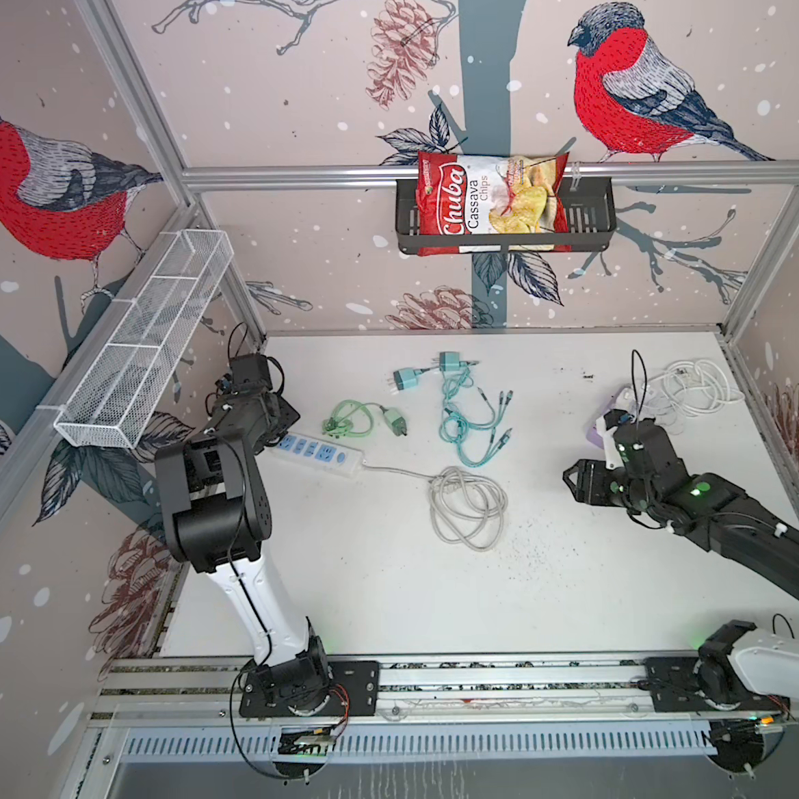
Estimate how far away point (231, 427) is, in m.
0.579
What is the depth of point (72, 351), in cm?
71.6
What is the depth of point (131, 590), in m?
0.822
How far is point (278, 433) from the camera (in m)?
0.920
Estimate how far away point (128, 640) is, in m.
0.808
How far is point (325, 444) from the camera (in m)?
1.012
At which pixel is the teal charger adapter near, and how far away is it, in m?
(404, 380), 1.118 m
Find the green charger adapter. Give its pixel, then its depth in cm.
(397, 423), 102.5 cm
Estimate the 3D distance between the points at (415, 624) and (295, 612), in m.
0.230
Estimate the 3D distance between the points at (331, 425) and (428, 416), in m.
0.206
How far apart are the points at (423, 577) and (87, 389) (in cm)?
58.1
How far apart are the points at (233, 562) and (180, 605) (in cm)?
40.9
